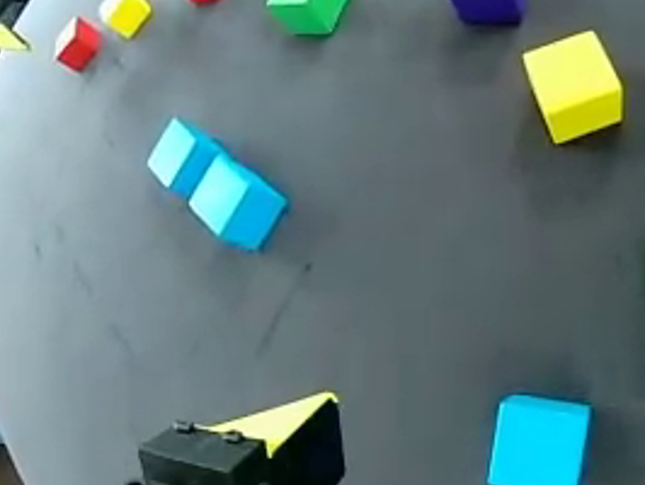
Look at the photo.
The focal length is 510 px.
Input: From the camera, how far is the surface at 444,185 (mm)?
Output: About 215 mm from the camera.
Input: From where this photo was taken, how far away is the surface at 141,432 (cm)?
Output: Looks like 29.0 cm.
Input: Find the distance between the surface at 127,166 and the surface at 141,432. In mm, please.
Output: Somewhere around 171 mm.
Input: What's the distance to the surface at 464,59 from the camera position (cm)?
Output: I'd estimate 22.4 cm.
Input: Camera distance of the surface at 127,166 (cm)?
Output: The camera is 34.2 cm from the surface at 127,166.
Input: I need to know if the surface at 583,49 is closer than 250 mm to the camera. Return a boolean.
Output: True
